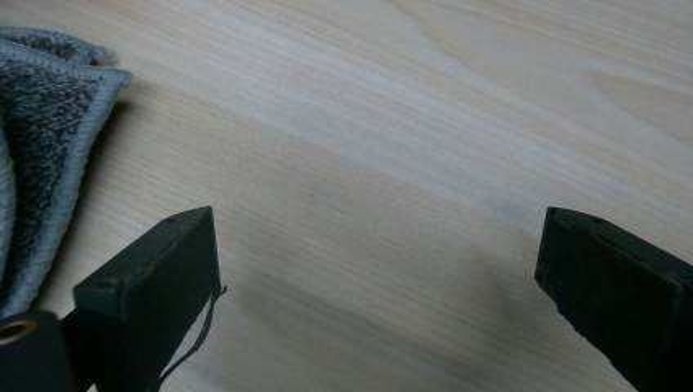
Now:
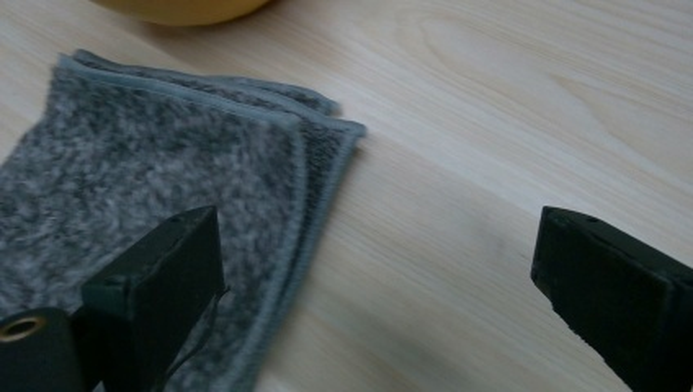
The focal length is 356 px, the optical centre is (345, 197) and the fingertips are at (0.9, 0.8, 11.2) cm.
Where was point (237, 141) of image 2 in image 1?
out of view
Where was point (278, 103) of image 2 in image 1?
[1, 51]
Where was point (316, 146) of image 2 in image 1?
[55, 103]
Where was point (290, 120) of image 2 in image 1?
[13, 72]
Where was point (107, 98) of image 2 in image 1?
out of view
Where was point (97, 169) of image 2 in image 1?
out of view
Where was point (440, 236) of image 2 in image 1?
[236, 199]
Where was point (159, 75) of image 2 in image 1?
out of view
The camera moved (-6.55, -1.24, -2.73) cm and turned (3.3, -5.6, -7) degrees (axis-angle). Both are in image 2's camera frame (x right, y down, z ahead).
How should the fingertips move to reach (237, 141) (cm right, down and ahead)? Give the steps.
Match in image 1: out of view, so can't triangulate
Depth ≈ 15.8 cm
Right of the camera = (x - centre x) * depth / focal length = (237 - 345) * 15.8 / 356 = -4.8 cm
Down from the camera = (y - centre y) * depth / focal length = (141 - 197) * 15.8 / 356 = -2.5 cm
Offset = (right, down, depth) - fingertips = (-4.8, -2.5, 15.8) - (0.9, 0.8, 11.2) = (-5.7, -3.3, 4.6) cm
Between the fingers? no
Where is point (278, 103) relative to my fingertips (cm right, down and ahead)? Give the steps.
Match in image 1: (1, 51)
Lens distortion: small
With the camera's turn undone = (1, 51) rotated by (-3.3, 5.6, 7) degrees = (86, 50)
Disparity in x = 86 - 278 = -192 px
Pixels from centre = 86 - 345 = -259 px
Depth = (focal length * move right - pixels from centre * move ahead) / disparity = (356 * (-6.55) - (-259) * (-2.73)) / (-192) = (-2331.8 - 707.07) / (-192) = -3038.87 / (-192) = 15.8 cm
Right of the camera = (x - centre x) * depth / focal length = (278 - 345) * 15.8 / 356 = -3.0 cm
Down from the camera = (y - centre y) * depth / focal length = (103 - 197) * 15.8 / 356 = -4.2 cm
Offset = (right, down, depth) - fingertips = (-3.0, -4.2, 15.8) - (0.9, 0.8, 11.2) = (-3.9, -5.0, 4.6) cm
Between the fingers? no
